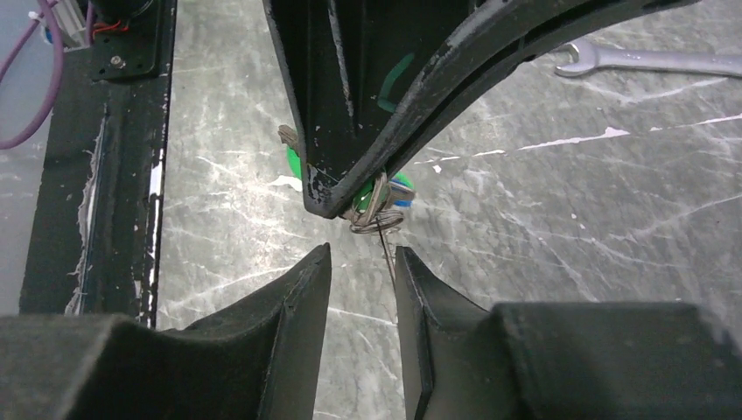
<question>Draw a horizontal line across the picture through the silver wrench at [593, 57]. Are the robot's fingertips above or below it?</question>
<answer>below</answer>
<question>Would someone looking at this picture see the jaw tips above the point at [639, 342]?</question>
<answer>yes</answer>
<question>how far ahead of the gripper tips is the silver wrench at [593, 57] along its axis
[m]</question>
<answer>0.259 m</answer>
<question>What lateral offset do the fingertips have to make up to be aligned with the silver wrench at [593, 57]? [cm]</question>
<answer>right by 21.0 cm</answer>
